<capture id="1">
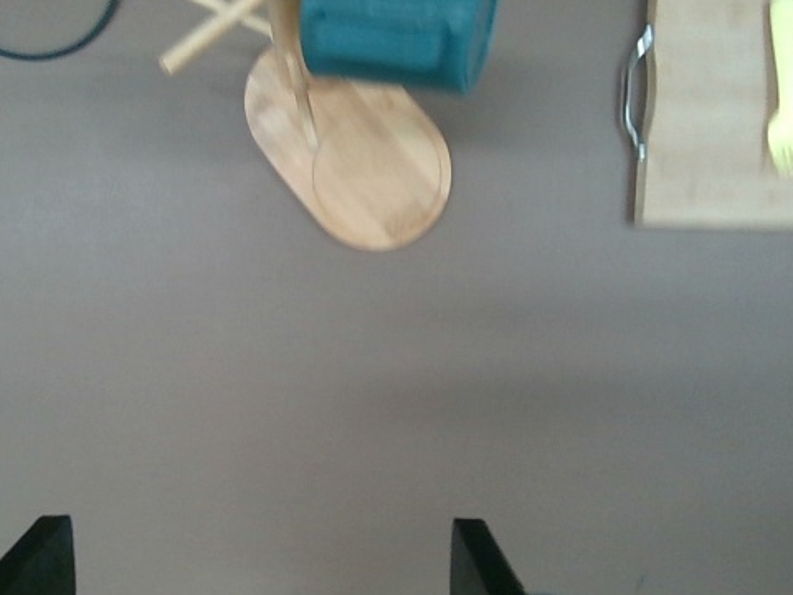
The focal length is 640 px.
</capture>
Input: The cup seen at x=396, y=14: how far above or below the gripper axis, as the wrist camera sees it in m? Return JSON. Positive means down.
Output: {"down_m": -0.207}
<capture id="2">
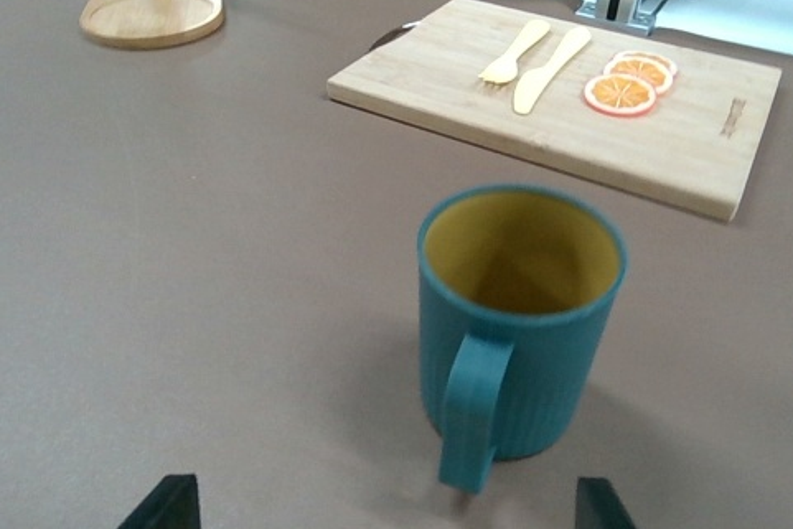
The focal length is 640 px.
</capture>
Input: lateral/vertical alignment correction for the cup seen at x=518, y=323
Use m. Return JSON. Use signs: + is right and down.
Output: {"right_m": 0.042, "down_m": -0.039}
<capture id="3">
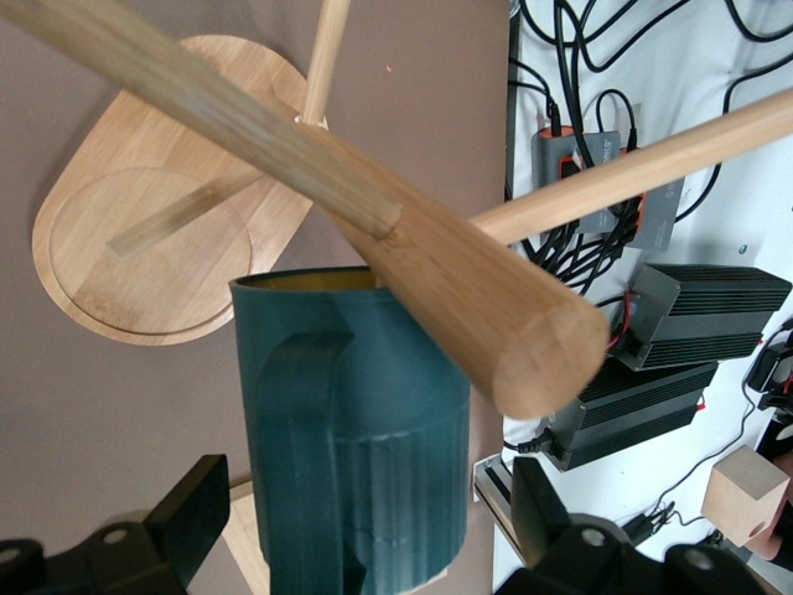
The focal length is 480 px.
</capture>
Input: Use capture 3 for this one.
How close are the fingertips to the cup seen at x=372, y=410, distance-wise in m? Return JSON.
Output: {"value_m": 0.049}
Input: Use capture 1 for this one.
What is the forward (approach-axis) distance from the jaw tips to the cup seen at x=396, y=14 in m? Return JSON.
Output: {"value_m": 0.197}
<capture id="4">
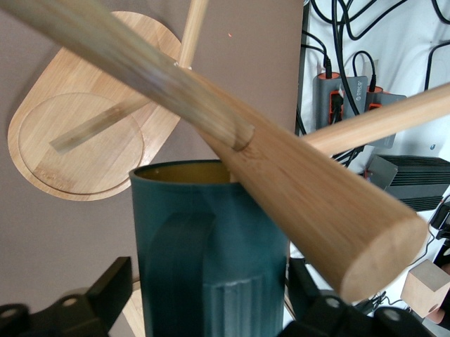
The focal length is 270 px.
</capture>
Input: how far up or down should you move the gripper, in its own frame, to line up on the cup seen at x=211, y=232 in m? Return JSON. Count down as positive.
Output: {"down_m": -0.044}
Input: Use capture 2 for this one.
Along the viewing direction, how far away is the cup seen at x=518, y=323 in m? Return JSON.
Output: {"value_m": 0.225}
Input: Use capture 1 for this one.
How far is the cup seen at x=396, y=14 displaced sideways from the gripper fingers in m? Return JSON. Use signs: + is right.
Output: {"right_m": 0.061}
